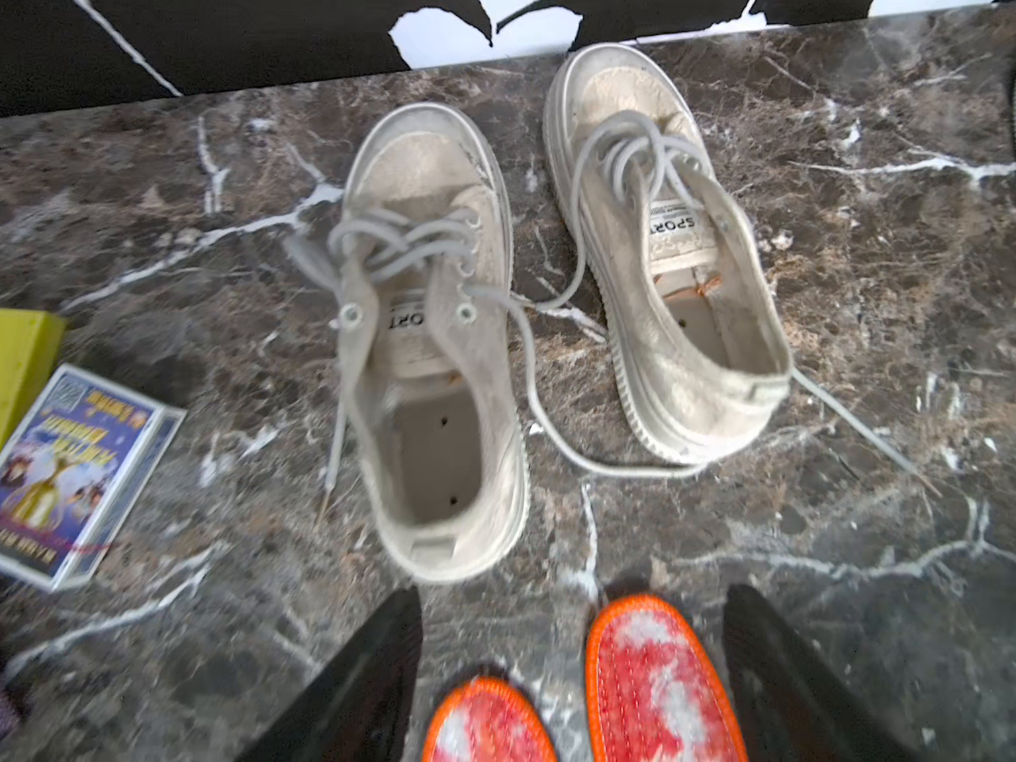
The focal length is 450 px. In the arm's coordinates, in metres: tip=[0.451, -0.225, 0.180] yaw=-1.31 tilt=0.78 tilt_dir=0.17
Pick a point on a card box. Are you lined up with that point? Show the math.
Card box: pixel (61, 476)
Going straight down, the gripper lands at: (539, 544)
Offset right in the image ≈ -0.238 m
Offset up in the image ≈ 0.031 m
Image right, in the arm's axes = (cos(yaw), sin(yaw)) = (cos(-1.31), sin(-1.31)) = (0.258, -0.966)
Image up, in the arm's axes = (-sin(yaw), cos(yaw)) = (0.966, 0.258)
Move = offset right * image right + offset up * image up = -0.238 * (0.258, -0.966) + 0.031 * (0.966, 0.258) = (-0.031, 0.238) m
New position = tip + move = (0.451, -0.225) + (-0.031, 0.238) = (0.420, 0.013) m
Distance to move = sqrt((-0.031)^2 + 0.238^2) = 0.240 m
Lined up (within 0.02 m)? 0.240 >= 0.02, so no
